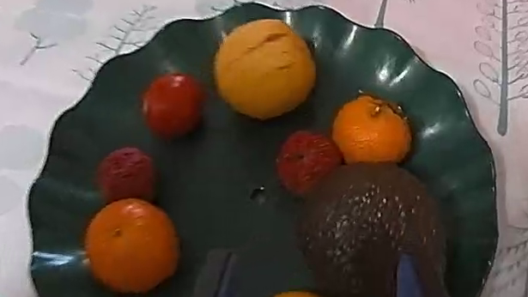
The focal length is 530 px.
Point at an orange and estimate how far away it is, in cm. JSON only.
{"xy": [132, 239], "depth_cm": 22.4}
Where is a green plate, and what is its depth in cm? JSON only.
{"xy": [222, 196], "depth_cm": 27.1}
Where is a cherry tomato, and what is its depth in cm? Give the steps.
Pixel: (175, 100)
Endpoints: (166, 138), (178, 74)
Size in the image = sqrt((178 - 166)^2 + (138 - 74)^2) = 65 px
Actual size: about 3.6 cm
Depth = focal length * actual size / size in the image = 530 * 3.6 / 65 = 29.4 cm
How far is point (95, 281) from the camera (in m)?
0.241
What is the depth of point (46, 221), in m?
0.248
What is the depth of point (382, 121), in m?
0.257
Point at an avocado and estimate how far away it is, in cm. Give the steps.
Pixel: (366, 216)
Endpoints: (315, 282), (429, 194)
Size in the image = sqrt((429 - 315)^2 + (282 - 194)^2) = 144 px
Actual size: about 6.1 cm
Depth = focal length * actual size / size in the image = 530 * 6.1 / 144 = 22.5 cm
